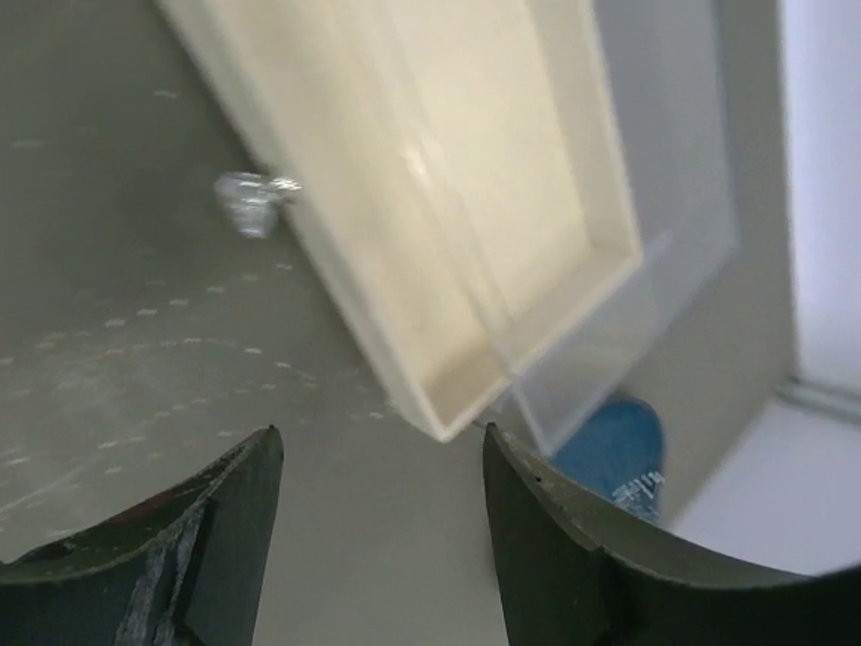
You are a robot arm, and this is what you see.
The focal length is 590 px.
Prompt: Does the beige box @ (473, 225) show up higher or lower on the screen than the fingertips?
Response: higher

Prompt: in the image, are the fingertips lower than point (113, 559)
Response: no

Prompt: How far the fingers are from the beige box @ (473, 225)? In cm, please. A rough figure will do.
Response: ~13 centimeters

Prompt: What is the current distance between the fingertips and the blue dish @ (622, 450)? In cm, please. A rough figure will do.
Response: ~30 centimeters

